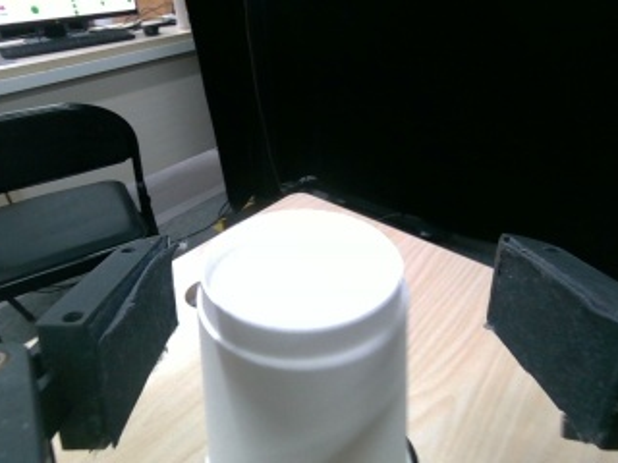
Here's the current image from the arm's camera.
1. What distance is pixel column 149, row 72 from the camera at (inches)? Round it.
59 inches
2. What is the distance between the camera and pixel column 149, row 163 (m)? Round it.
1.64 meters
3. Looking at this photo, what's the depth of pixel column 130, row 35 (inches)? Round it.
59 inches
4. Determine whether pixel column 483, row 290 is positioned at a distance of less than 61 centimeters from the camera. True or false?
true
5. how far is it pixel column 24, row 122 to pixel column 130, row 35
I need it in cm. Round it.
95 centimeters
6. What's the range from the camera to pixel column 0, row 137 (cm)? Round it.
73 centimeters
